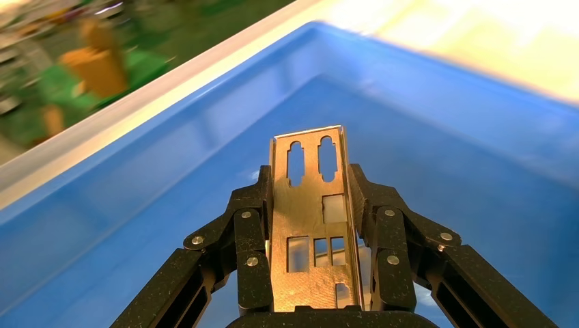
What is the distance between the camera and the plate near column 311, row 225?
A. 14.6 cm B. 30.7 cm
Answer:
A. 14.6 cm
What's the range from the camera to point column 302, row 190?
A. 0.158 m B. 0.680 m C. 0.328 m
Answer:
A. 0.158 m
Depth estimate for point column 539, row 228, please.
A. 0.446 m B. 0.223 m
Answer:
B. 0.223 m
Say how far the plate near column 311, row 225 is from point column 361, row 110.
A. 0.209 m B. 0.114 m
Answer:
A. 0.209 m
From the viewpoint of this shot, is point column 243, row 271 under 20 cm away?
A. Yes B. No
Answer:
A. Yes
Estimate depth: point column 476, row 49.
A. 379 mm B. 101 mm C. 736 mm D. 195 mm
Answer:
A. 379 mm
